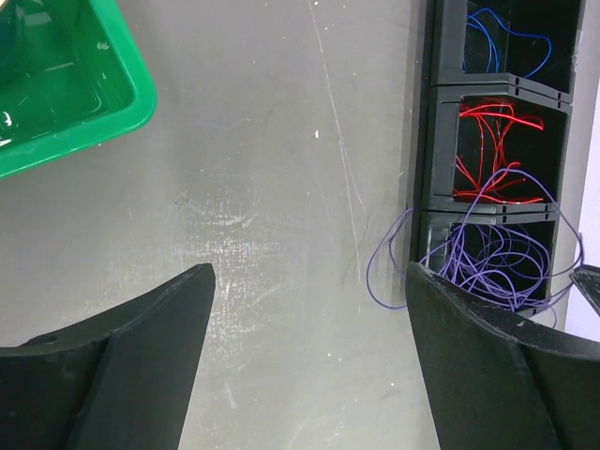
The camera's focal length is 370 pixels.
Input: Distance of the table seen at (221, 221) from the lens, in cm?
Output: 28.3
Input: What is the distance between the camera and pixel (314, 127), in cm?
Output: 31.8
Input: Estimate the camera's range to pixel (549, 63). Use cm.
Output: 41.6
